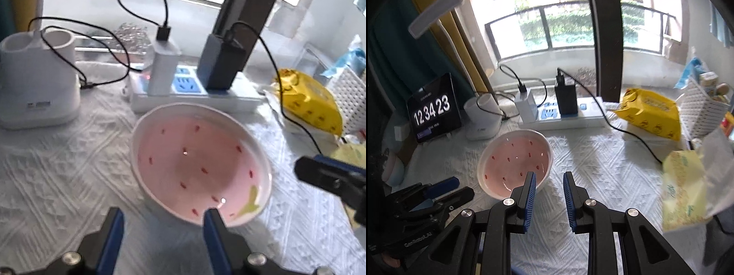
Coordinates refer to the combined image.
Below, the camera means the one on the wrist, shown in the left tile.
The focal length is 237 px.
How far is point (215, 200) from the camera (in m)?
0.220
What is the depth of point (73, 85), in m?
0.261
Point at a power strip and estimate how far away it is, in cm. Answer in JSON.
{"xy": [183, 88], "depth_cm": 28.4}
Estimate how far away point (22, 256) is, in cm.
15.0
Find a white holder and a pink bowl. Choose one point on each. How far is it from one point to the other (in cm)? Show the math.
White holder: pixel (36, 88), depth ≈ 23.0 cm
Pink bowl: pixel (201, 165), depth ≈ 23.8 cm
Offset in the image plane ≈ 20.0 cm
Depth offset = 23.8 - 23.0 = 0.8 cm
Total distance = √(offset in the image plane² + depth offset²) = √(20.0² + 0.8²) = 20.0 cm
